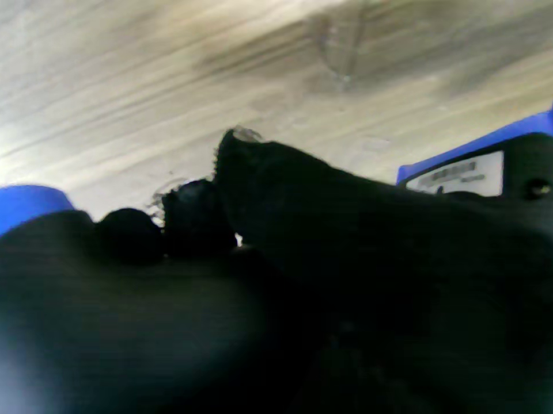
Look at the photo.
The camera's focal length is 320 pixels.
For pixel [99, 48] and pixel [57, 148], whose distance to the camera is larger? My answer is pixel [57, 148].
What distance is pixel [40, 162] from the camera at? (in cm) 12.1cm or so.
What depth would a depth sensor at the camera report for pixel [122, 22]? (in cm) I'd estimate 8.2cm.
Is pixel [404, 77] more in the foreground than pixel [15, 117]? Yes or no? No
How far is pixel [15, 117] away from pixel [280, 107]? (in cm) Straight line: 9.5cm.
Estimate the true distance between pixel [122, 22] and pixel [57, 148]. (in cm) 6.2cm
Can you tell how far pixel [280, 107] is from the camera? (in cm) Close to 12.9cm.
